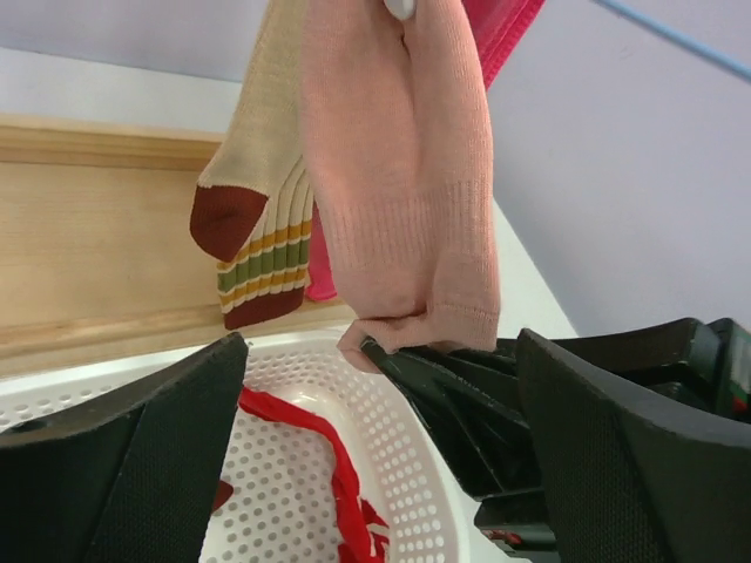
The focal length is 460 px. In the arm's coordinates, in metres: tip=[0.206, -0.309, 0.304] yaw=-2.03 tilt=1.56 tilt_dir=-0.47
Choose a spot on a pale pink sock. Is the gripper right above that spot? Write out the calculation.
Pale pink sock: at (394, 117)
Spot straight below the gripper: (213, 519)
Gap right in the picture ≈ -0.014 m (measured parallel to the ground, though from here the point appears right of the landing spot)
Gap up in the picture ≈ 0.059 m
Picture right, in the arm's axes = (cos(yaw), sin(yaw)) = (cos(-2.03), sin(-2.03)) = (-0.443, -0.896)
Picture up, in the arm's axes = (-sin(yaw), cos(yaw)) = (0.896, -0.443)
Move = gap right × picture right + gap up × picture up = -0.014 × (-0.443, -0.896) + 0.059 × (0.896, -0.443) = (0.059, -0.014) m
Target = tip + move = (0.206, -0.309) + (0.059, -0.014) = (0.265, -0.323) m
Length of the move = √(0.059² + (-0.014)²) = 0.061 m
Lined up (within 0.02 m)? 0.061 ≥ 0.02, so no
